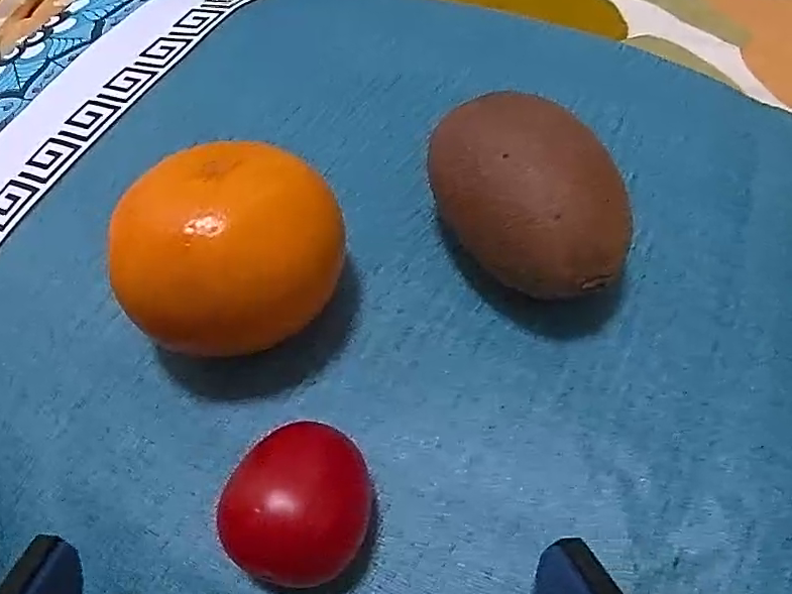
width (the big orange at (228, 234)) ... 56 millimetres
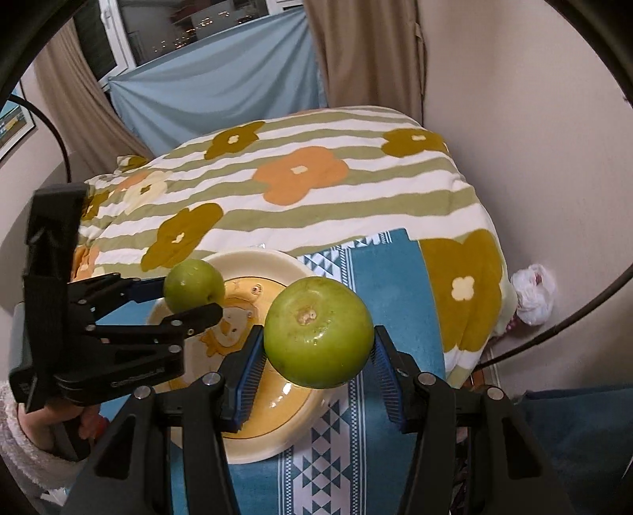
width (the larger green apple at (319, 326)) ... 47 millimetres
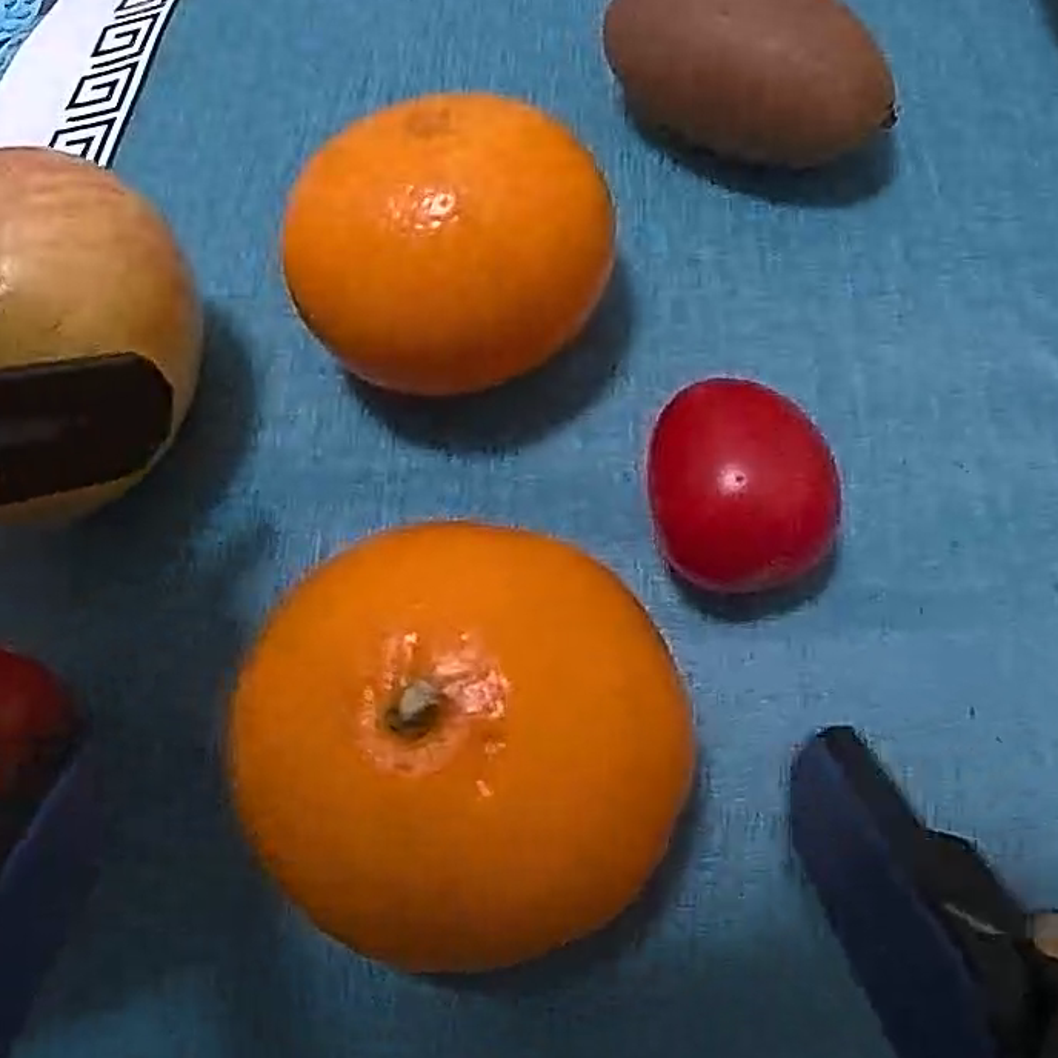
width (the orange at (459, 738)) ... 57 millimetres
